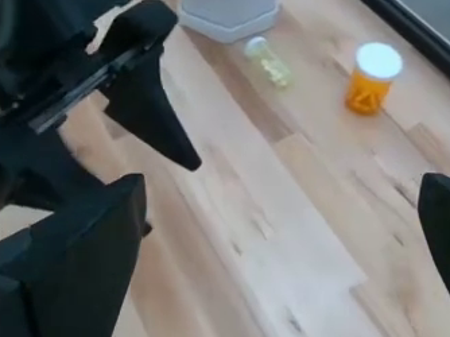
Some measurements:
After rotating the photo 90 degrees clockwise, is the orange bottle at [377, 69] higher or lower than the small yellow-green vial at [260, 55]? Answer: lower
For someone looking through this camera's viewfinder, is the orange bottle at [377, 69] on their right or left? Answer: right
